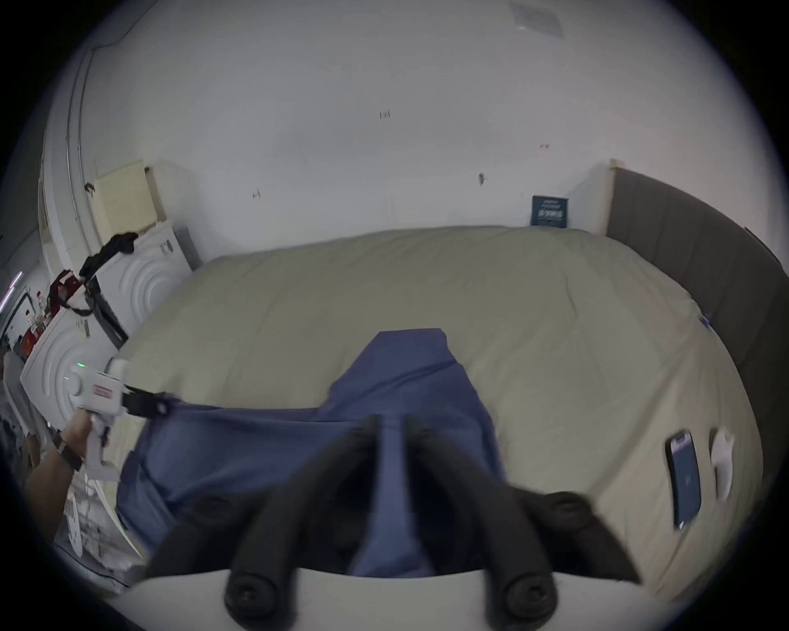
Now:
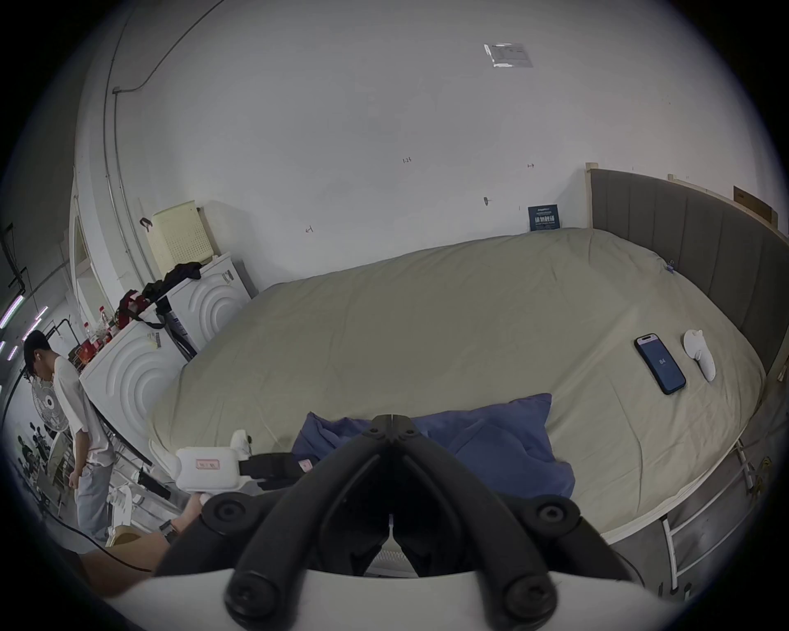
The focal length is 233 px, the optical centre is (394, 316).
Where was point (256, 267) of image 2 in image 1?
[201, 236]
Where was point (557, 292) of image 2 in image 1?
[577, 337]
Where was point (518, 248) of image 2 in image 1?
[518, 247]
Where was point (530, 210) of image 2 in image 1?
[535, 199]
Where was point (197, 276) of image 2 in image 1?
[130, 250]
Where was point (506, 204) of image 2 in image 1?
[505, 189]
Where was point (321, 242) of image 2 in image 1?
[270, 210]
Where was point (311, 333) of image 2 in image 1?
[217, 346]
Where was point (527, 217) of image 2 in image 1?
[529, 208]
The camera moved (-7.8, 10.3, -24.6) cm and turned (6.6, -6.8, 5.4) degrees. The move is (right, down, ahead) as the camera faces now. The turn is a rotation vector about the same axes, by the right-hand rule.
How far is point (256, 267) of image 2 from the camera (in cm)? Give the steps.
Same point in image 1: (201, 236)
Lens distortion: too large to triangulate
Estimated depth: about 144.2 cm
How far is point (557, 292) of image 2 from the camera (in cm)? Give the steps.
Same point in image 1: (577, 337)
Lens distortion: too large to triangulate
Estimated depth: about 53.1 cm
